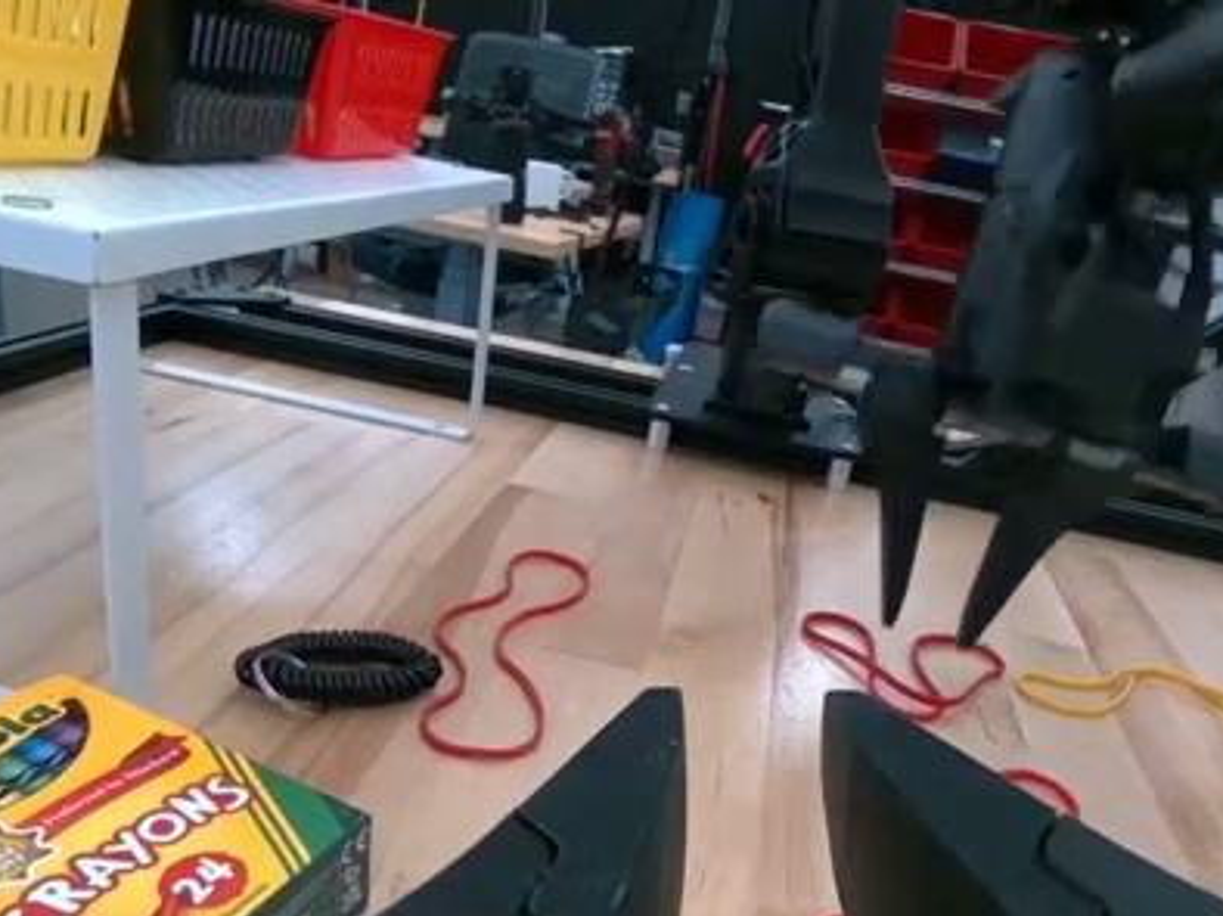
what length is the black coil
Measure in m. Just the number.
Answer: 0.060
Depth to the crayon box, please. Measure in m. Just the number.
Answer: 0.205
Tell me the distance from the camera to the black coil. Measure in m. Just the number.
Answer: 0.307
